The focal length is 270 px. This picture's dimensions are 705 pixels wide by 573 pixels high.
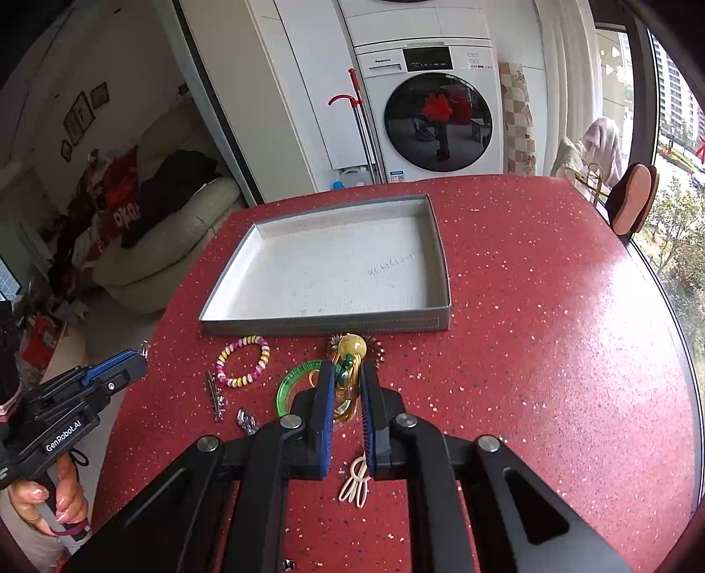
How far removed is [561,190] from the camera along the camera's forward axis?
13.91 inches

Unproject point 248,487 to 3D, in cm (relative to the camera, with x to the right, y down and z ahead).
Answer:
(-2.1, 4.1, 4.7)

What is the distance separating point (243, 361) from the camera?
0.293 m

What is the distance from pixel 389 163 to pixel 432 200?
901mm

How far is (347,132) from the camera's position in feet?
3.663

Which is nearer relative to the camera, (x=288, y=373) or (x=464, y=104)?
(x=288, y=373)

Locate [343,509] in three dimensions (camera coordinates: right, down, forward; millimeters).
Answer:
(-1, 166, 169)

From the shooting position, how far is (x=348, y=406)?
0.389 ft

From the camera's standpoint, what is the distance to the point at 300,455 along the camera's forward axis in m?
0.065

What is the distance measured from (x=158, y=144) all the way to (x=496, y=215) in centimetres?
177.4

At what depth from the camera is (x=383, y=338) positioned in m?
0.267

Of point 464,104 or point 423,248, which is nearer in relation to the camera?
point 423,248

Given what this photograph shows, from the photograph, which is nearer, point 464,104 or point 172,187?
point 464,104

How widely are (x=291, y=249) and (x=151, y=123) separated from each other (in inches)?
92.30

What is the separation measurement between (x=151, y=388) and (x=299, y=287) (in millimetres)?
267

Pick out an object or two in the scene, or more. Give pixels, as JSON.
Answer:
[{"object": "cream hair tie", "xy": [355, 481]}, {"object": "pastel bead bracelet", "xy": [243, 362]}]

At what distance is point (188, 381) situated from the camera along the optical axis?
0.295 m

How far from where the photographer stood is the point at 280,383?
263mm
